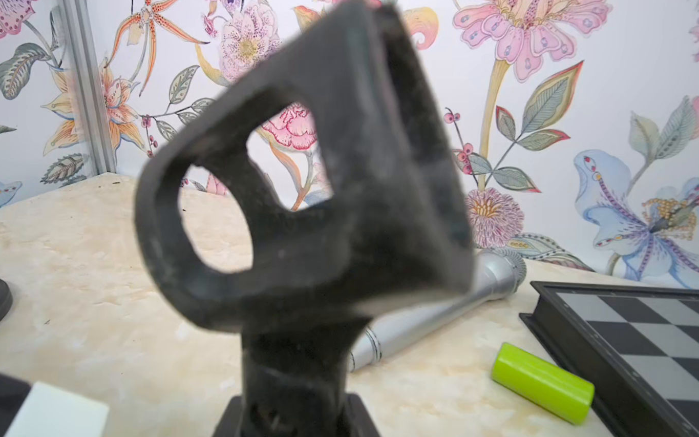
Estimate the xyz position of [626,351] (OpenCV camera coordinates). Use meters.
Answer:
(0.211, 0.097, 0.307)

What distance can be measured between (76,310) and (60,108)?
466 millimetres

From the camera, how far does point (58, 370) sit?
0.778ft

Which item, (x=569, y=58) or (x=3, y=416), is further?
(x=569, y=58)

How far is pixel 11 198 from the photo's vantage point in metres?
0.504

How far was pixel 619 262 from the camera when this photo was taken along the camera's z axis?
1.724 feet

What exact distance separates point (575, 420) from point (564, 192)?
0.309m

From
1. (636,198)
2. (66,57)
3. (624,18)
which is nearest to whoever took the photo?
(624,18)

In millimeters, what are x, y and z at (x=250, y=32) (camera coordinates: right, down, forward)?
(-157, -269, 518)

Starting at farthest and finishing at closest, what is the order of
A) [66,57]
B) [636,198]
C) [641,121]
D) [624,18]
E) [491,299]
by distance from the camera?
[66,57]
[636,198]
[641,121]
[624,18]
[491,299]

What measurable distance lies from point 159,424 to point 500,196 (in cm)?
48.1

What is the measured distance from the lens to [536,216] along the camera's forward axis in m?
0.524

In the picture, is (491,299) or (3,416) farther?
(491,299)

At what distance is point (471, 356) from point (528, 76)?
1.065 feet

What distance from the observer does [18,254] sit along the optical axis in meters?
0.359

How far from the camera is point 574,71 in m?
0.454

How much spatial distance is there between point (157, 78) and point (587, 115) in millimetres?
651

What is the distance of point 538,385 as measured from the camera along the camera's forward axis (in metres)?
0.284

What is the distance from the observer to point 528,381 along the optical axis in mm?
287

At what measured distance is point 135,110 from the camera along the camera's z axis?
0.614 meters

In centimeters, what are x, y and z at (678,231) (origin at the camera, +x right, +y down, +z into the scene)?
(39.8, 1.7, 50.1)

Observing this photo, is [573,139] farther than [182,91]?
No

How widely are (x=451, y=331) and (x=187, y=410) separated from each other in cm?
24.9
